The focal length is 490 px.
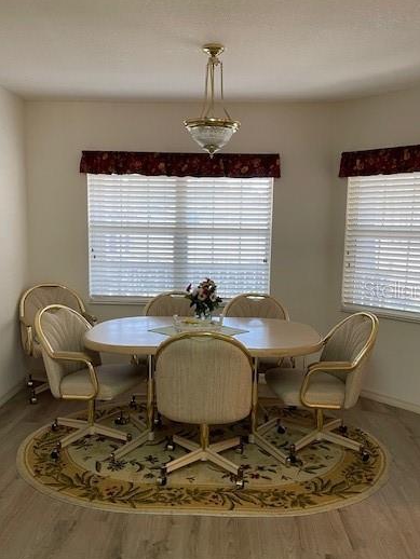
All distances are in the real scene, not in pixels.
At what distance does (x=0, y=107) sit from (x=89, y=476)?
2972 mm

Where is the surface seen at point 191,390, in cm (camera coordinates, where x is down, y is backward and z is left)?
(61, -268, 10)

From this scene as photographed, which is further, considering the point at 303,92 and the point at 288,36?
the point at 303,92

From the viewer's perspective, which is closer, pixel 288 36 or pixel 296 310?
pixel 288 36

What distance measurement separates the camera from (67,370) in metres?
3.29

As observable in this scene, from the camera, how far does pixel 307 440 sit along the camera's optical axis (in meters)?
3.23

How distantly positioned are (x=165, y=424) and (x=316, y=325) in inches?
70.5

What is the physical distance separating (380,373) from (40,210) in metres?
3.39

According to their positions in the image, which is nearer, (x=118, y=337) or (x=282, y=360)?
(x=118, y=337)

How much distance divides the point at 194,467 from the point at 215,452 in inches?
6.1

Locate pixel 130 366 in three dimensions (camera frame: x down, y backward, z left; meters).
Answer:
(0.63, -3.53, 0.58)

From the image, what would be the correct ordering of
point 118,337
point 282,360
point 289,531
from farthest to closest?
point 282,360, point 118,337, point 289,531

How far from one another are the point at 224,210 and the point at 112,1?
2437mm

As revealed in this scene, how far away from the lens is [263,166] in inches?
175

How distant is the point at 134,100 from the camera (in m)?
4.41

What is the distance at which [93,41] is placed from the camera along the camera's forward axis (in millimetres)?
2894

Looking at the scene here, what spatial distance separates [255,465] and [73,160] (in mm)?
3103

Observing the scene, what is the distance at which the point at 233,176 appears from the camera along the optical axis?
4498mm

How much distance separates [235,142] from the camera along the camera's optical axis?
4.49 metres

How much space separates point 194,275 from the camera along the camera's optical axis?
468 cm

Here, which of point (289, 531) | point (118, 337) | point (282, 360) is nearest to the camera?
point (289, 531)

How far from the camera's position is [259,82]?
3750mm

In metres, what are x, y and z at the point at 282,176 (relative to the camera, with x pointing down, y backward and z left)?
(-0.94, -4.52, -0.66)
